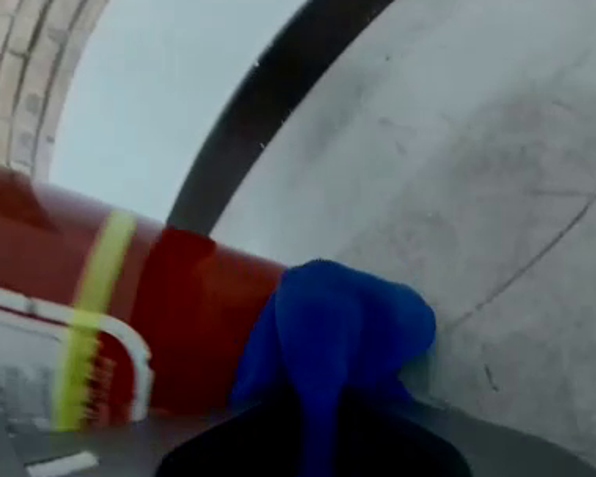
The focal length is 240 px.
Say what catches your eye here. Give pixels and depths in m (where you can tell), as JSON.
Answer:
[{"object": "floor", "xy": [577, 159]}, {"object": "blue cloth", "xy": [334, 332], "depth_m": 0.093}]

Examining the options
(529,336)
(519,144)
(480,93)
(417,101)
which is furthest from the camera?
(417,101)

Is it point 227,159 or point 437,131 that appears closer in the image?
point 437,131

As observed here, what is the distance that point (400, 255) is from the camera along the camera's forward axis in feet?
0.44

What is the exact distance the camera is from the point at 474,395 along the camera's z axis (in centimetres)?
7.5

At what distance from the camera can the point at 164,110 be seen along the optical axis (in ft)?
1.08

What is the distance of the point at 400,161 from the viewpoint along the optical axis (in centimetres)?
16.0

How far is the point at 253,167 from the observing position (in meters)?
0.40

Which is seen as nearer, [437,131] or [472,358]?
[472,358]

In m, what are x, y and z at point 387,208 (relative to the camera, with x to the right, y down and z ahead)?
(0.060, -0.021, 0.155)

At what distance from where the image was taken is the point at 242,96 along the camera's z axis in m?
0.34

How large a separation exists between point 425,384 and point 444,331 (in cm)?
2.9

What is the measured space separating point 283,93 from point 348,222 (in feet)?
0.88

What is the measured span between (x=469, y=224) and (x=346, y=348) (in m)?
0.09

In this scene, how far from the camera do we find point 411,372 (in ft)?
0.34

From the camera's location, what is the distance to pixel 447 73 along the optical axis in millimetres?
147

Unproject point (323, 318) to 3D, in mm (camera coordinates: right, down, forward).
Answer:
(10, 33, 95)
